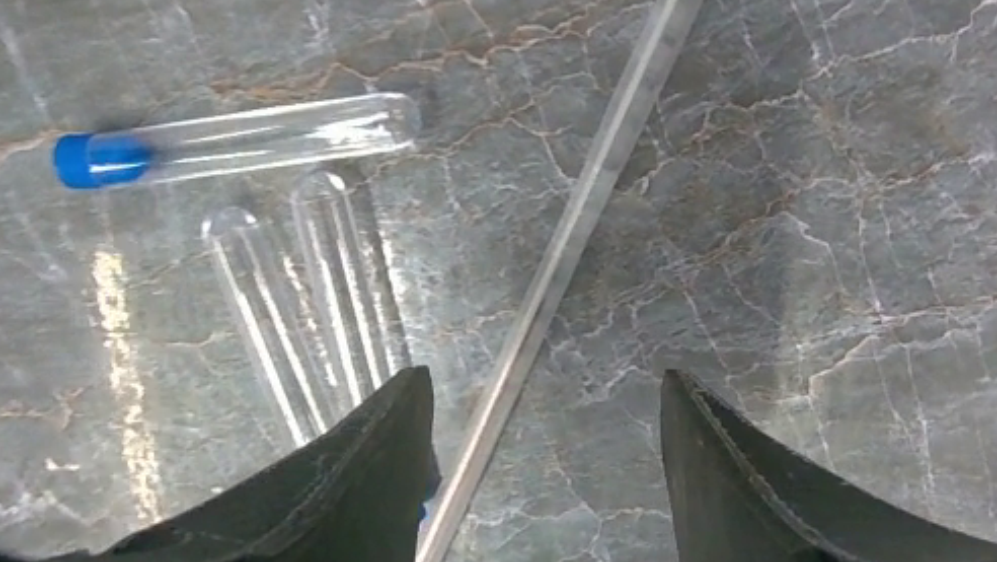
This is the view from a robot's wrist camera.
gripper aperture needed for the blue-capped tube near (236, 141)? Tell me briefly.
My estimate is 1.3 cm.
Please estimate the real-world length of the blue-capped tube near (236, 141), taking its longest visible dimension. Tell me briefly.
8.3 cm or so.
Could you estimate how far the blue-capped tube near (236, 141) is from the camera? Tell me briefly.
Around 18.0 cm.
